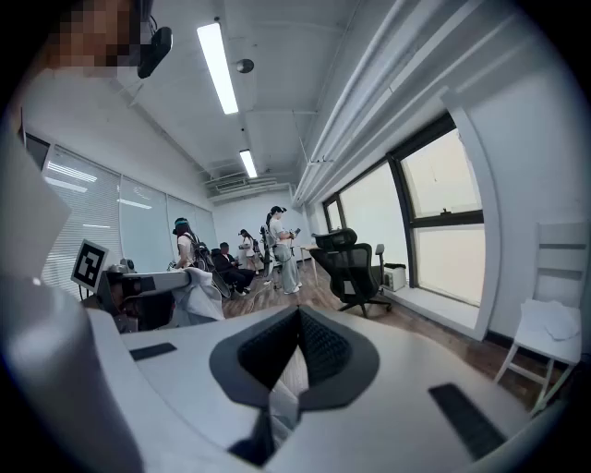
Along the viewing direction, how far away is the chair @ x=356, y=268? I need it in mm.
1068 millimeters
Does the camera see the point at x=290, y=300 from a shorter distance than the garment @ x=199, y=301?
no
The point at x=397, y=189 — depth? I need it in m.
1.40 meters
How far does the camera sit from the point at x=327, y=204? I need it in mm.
3567 millimeters
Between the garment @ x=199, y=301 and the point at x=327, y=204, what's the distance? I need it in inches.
143 inches
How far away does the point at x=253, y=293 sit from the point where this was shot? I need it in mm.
2716 millimeters
